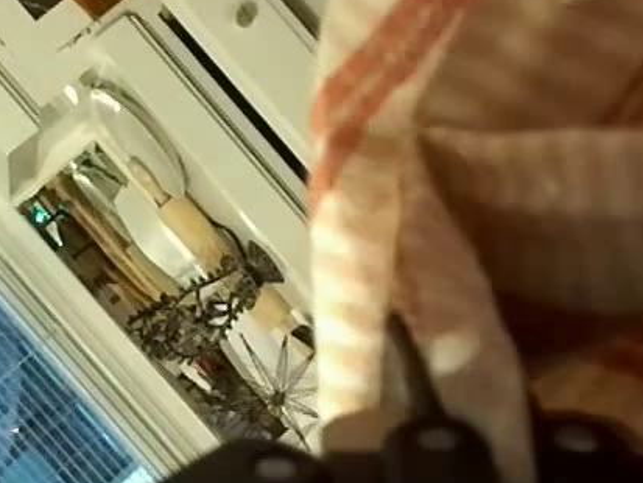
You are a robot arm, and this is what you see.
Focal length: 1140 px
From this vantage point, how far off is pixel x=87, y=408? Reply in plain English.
Close to 1.94 m.
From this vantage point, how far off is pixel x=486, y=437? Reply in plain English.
Close to 0.13 m.
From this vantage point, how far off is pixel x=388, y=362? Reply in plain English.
Close to 0.15 m.
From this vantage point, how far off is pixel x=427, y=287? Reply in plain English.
Close to 0.15 m.
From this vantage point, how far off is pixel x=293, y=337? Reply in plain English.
Close to 1.78 m.
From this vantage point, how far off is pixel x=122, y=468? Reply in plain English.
Close to 1.98 m.
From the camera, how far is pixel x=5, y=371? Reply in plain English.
Depth: 1.90 m.
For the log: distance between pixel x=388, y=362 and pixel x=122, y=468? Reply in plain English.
About 1.90 m, straight-line.
